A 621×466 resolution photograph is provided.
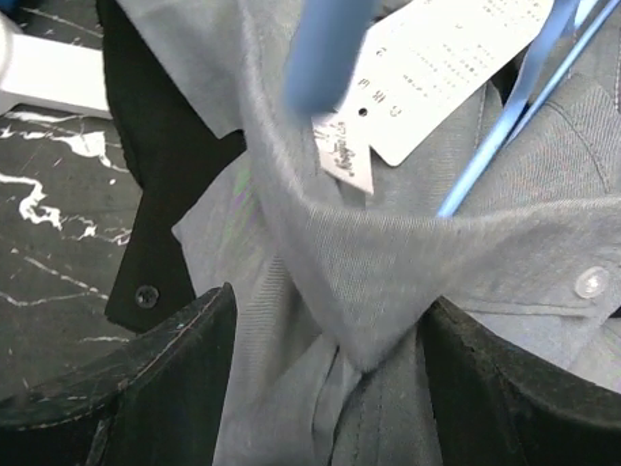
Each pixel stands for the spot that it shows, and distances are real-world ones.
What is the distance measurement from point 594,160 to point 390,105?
7.7 centimetres

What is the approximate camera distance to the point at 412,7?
0.206 m

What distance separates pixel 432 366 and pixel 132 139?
197 millimetres

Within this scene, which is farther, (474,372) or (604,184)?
(604,184)

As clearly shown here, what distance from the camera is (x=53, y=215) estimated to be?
280 mm

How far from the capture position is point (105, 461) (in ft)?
0.223

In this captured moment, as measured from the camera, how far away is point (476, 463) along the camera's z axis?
0.306 ft

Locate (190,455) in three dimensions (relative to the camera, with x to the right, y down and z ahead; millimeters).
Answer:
(-24, 44, 106)

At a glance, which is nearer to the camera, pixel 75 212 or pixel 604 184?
pixel 604 184

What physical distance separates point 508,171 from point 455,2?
72 millimetres

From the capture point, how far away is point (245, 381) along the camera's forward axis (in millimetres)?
179

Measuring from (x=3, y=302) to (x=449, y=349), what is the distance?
0.813 feet

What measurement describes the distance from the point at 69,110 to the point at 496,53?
20.7 centimetres

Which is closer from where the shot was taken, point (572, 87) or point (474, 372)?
point (474, 372)

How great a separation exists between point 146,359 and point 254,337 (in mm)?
81

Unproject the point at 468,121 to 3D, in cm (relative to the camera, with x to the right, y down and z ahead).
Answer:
(5.8, -4.1, 19.5)

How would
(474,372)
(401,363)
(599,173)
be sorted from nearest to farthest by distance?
1. (474,372)
2. (401,363)
3. (599,173)

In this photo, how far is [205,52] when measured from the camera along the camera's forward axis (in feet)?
0.740

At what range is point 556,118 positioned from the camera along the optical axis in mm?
192

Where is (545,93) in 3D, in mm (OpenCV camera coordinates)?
(88, -53, 196)

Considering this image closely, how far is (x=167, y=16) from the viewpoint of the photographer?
21.9 centimetres

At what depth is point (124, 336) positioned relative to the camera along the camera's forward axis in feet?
0.923

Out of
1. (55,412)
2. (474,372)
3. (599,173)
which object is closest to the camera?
(55,412)
